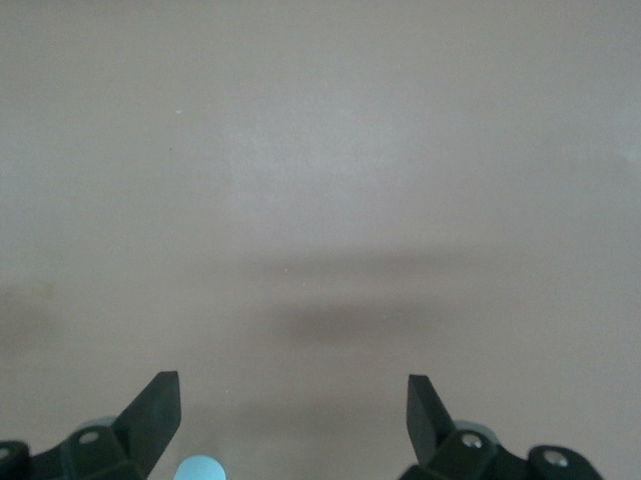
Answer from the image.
**Question:** How far into the scene is the point at (35,209), counting from the camera in metres? Format: JSON
**Answer:** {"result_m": 0.541}

**Question:** In this picture, how far from the camera is the point at (507,401) in metres? Format: JSON
**Answer:** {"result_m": 0.562}

**Question:** how far is it the point at (35,209) to the point at (63,154)
(Unit: metres) Format: JSON
**Answer:** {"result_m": 0.089}

**Question:** What's the distance from my viewpoint to the point at (63,154) in metres? Format: JSON
**Answer:** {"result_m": 0.531}

**Question:** Please report how much more distance separates the camera from the point at (411,171) than from the point at (104,464). (Unit: metres) Format: JSON
**Answer:** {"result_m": 0.431}

**Question:** Distance, the point at (104,464) to the point at (541,43) in metres? Format: JSON
**Answer:** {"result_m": 0.619}

**Question:** What is the depth value of the point at (581,213) in metres? Format: JSON
**Answer:** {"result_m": 0.529}

**Question:** What's the depth to the point at (541,43) in metres? Format: JSON
**Answer:** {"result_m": 0.504}

